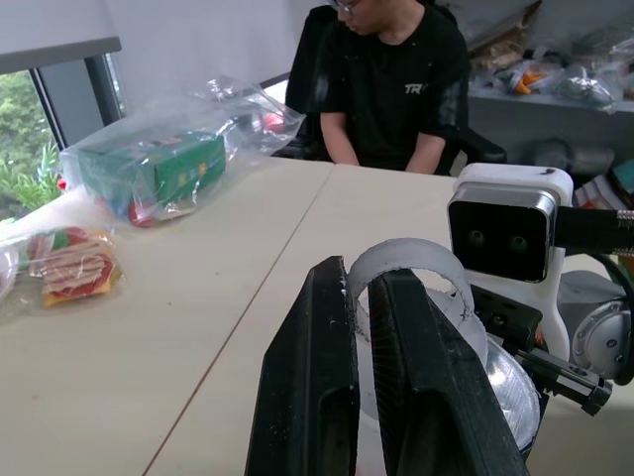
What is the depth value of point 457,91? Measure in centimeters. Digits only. 104.7
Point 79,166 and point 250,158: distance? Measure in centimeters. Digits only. 24.5
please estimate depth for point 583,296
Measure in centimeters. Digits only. 22.7
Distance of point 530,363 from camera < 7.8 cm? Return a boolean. False
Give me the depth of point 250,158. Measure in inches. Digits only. 25.3
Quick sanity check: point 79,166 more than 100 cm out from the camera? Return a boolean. False
